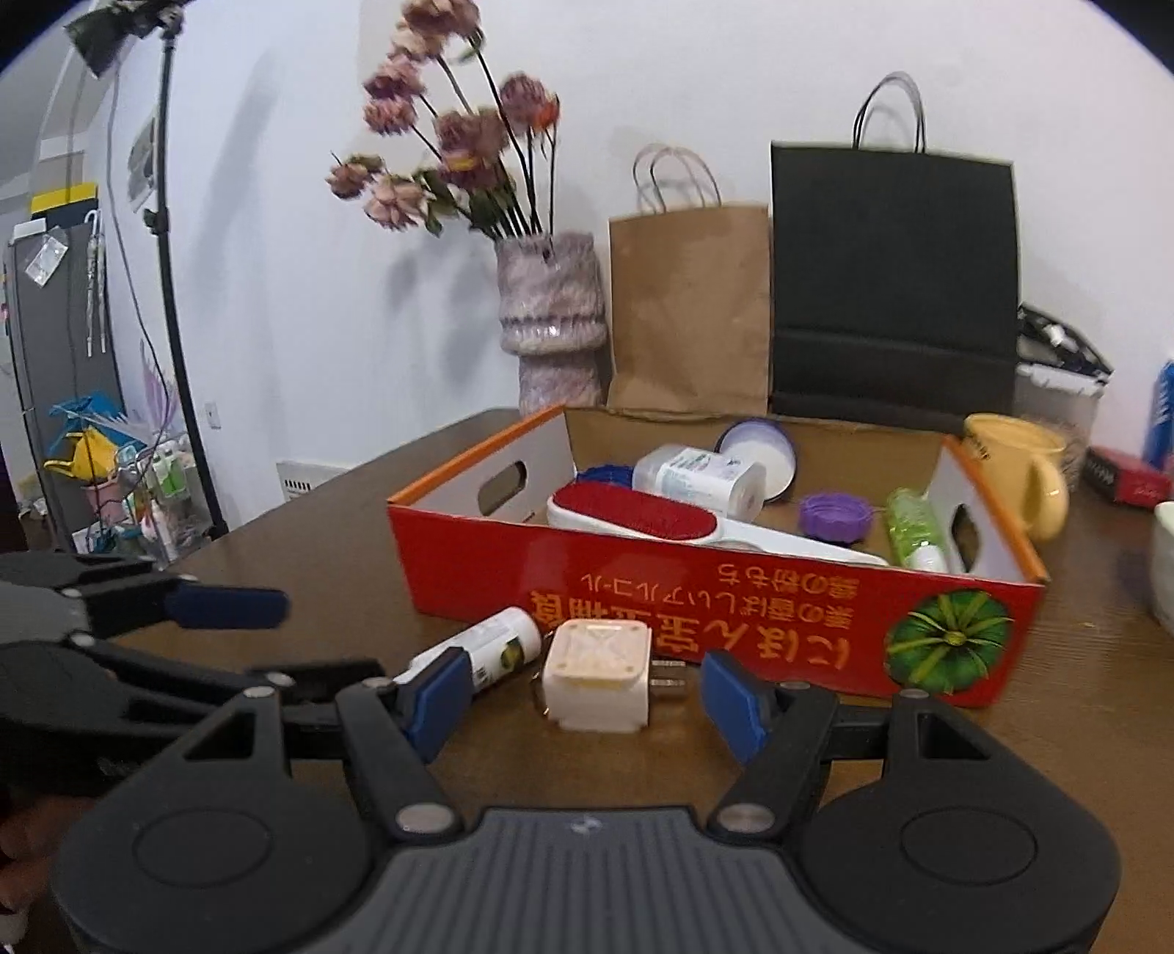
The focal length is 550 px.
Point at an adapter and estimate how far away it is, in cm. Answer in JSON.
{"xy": [599, 686], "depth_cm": 21.1}
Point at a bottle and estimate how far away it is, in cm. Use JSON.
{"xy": [483, 649], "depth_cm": 24.1}
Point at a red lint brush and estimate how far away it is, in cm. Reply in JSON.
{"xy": [634, 517], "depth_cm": 34.7}
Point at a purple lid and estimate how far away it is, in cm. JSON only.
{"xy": [833, 514], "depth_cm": 34.8}
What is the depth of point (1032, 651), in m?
0.224
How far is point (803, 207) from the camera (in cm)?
43.0
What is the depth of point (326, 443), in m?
1.103
